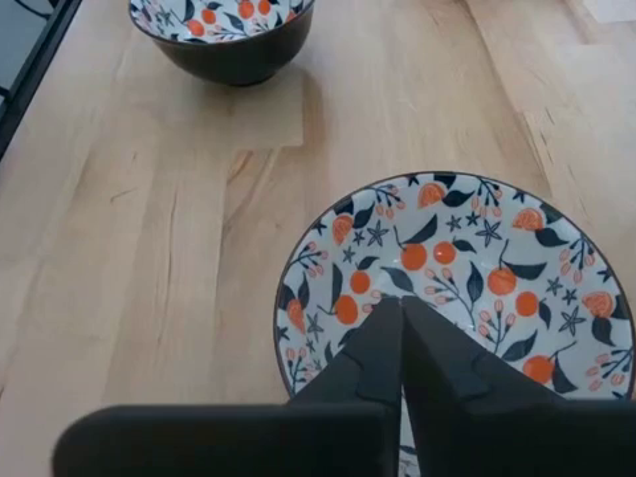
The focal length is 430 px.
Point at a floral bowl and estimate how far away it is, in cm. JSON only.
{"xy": [445, 237], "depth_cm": 19.3}
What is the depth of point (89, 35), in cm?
34.9
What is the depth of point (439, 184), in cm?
17.9
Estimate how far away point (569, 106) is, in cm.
28.0
